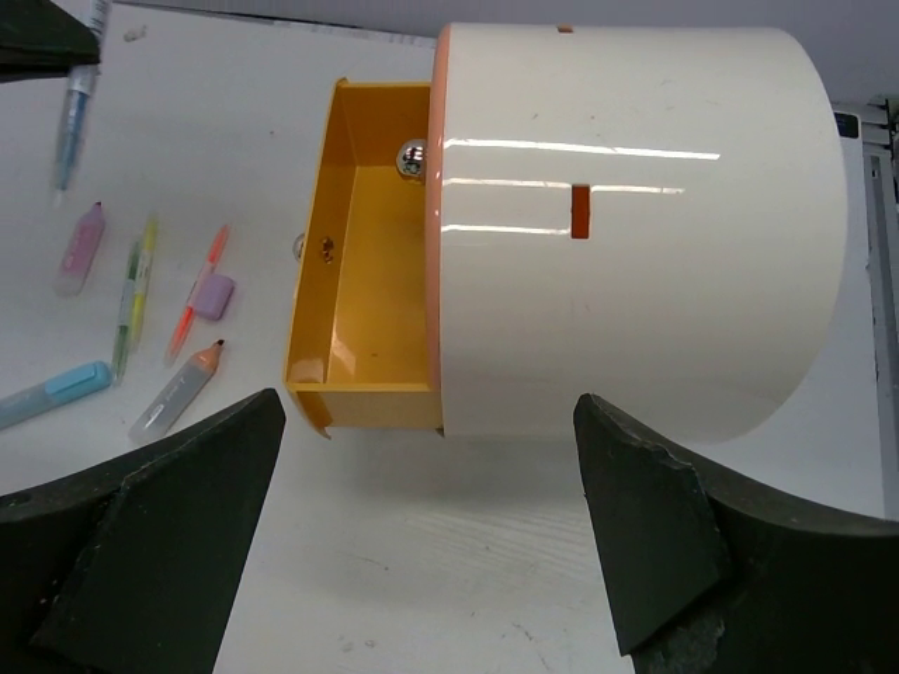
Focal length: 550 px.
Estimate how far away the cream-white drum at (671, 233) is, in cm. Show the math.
Real span ~ 16.6 cm
Edge pixels: (429, 229), (845, 237)
Span in the image = sqrt((845 - 429)**2 + (237 - 229)**2) = 416 px
Depth = focal length * real span / span in the image = 550 * 16.6 / 416 = 21.9 cm
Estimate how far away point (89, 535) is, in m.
0.07
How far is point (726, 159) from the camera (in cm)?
22.0
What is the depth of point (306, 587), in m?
0.39
